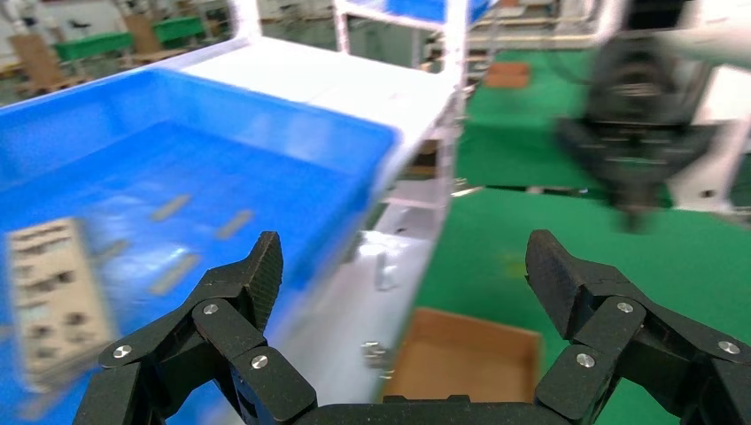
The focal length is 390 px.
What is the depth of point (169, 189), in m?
0.41
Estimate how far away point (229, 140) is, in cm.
51.0
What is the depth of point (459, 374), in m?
0.54
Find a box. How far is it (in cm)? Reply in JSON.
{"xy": [468, 356], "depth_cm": 56.3}
